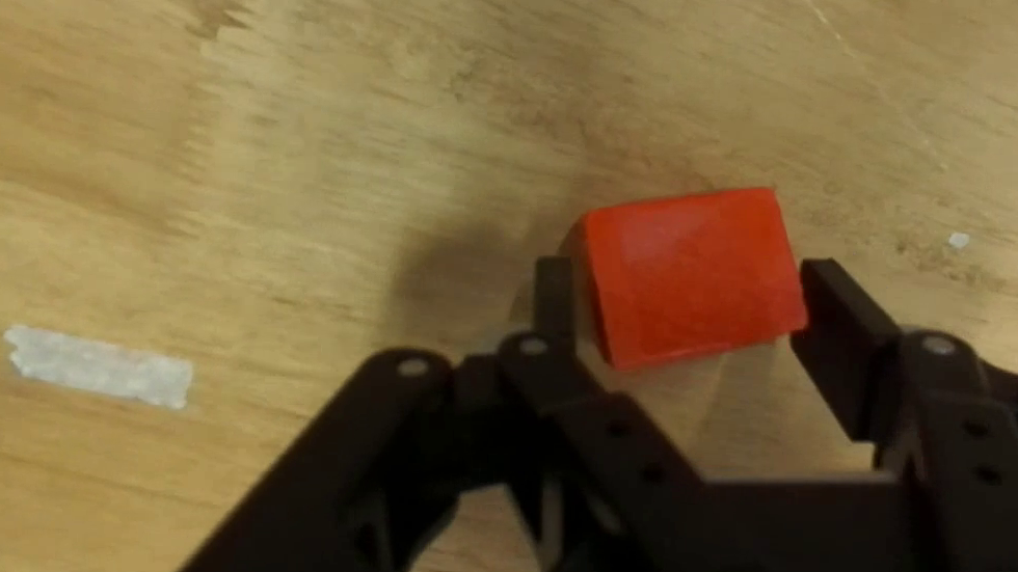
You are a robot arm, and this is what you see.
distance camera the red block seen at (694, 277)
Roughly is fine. Around 6in.
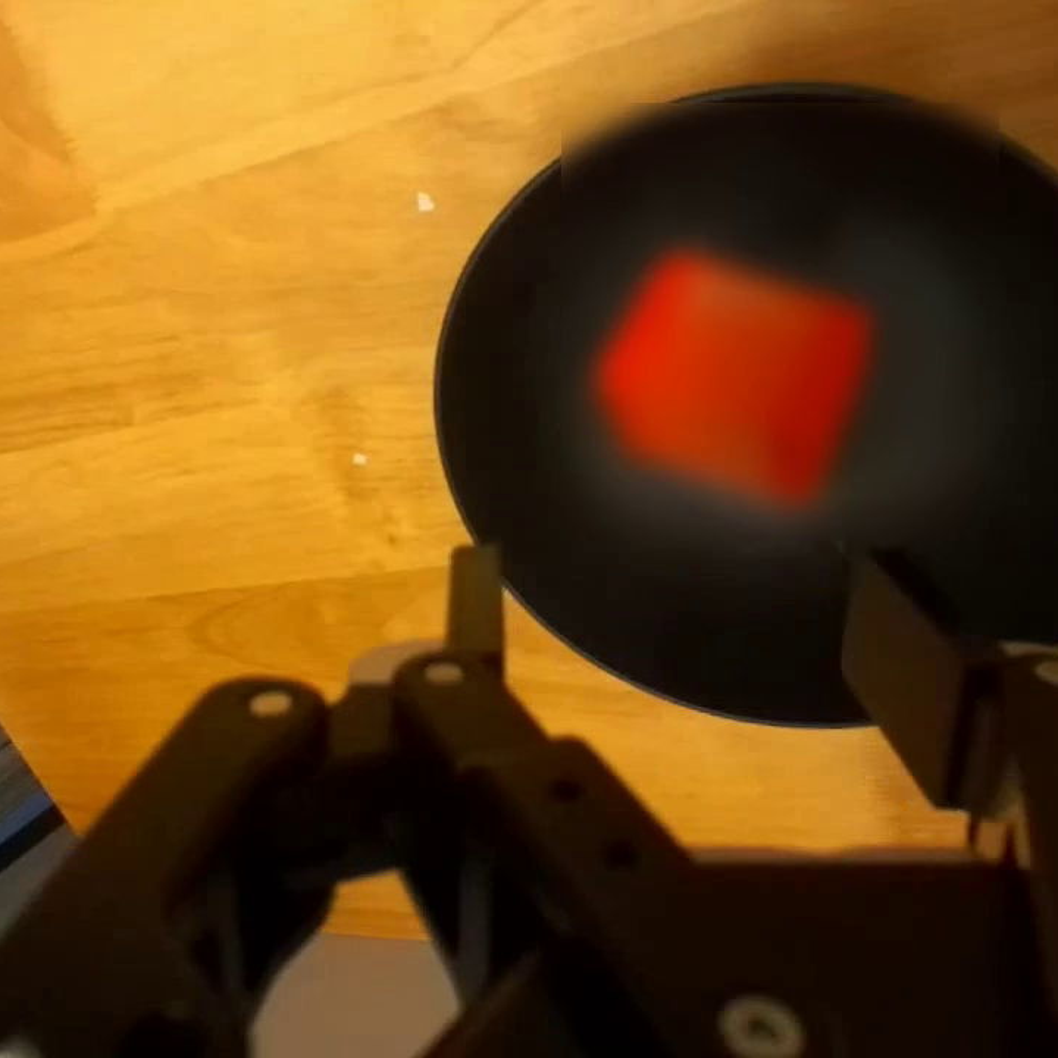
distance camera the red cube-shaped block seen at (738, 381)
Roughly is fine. Around 12in.
